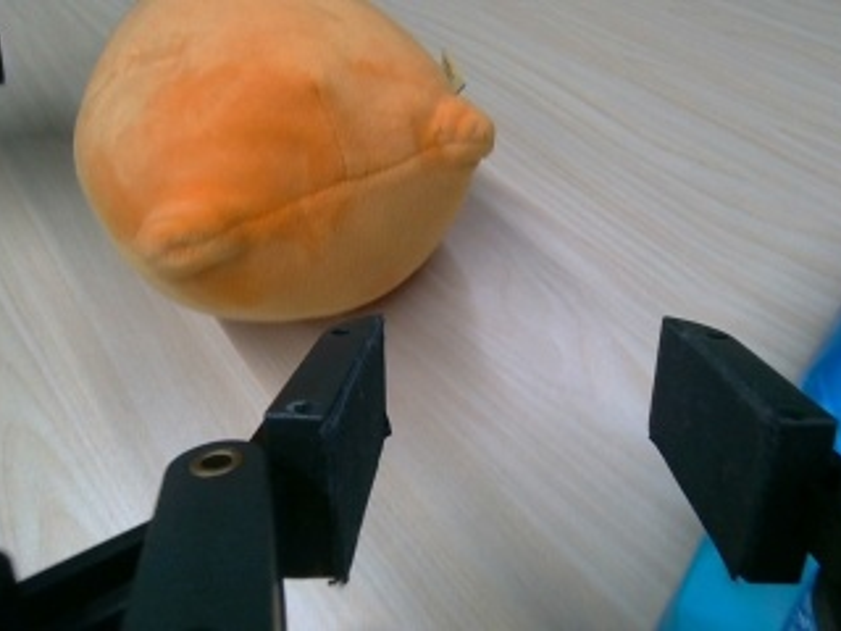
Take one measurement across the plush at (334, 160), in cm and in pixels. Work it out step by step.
Real size ≈ 12.3 cm
Endpoints: (77, 160), (482, 160)
Size in pixels = 482 - 77 = 405 px
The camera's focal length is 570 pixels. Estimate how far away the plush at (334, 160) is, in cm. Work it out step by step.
Depth = focal length * real size / size in pixels = 570 * 12.3 / 405 = 17.3 cm
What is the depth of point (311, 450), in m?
0.069
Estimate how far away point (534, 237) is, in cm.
25.1
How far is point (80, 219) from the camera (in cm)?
27.3
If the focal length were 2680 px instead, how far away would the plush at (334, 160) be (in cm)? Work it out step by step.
Depth = focal length * real size / size in pixels = 2680 * 12.3 / 405 = 81.4 cm
